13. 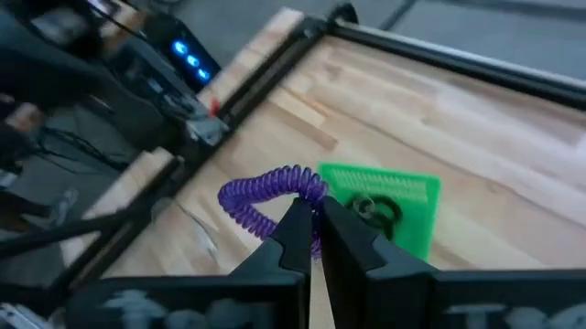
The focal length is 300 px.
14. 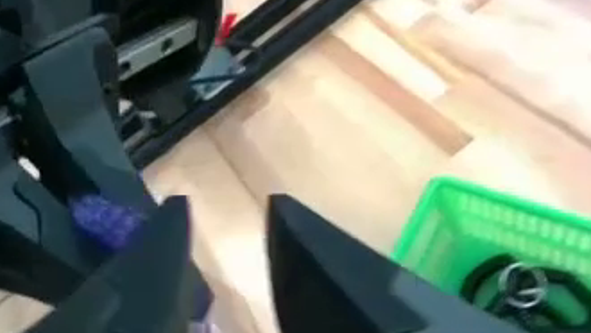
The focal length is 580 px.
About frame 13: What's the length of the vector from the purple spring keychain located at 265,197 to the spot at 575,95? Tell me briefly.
Around 16.7 inches.
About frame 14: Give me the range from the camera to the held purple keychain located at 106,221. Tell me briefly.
I'd say 5.1 inches.
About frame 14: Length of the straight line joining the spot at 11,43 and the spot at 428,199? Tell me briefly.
About 12.1 inches.
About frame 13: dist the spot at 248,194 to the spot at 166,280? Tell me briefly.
They're about 3.1 inches apart.
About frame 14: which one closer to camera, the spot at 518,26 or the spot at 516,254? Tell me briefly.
The spot at 516,254 is closest.
